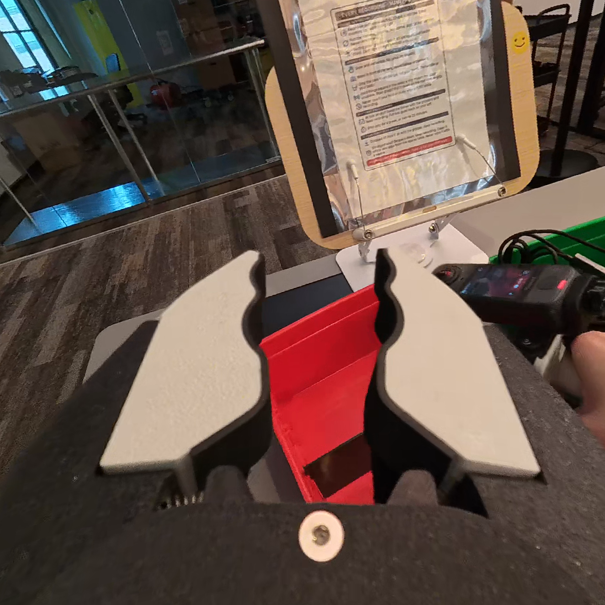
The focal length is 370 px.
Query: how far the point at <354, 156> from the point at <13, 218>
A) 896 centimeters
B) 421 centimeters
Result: B)
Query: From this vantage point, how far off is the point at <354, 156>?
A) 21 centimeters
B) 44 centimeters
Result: B)
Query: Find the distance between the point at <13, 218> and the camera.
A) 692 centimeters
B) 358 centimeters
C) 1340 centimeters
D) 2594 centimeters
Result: B)
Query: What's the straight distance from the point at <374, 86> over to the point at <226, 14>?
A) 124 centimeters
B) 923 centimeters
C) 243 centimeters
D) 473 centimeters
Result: D)
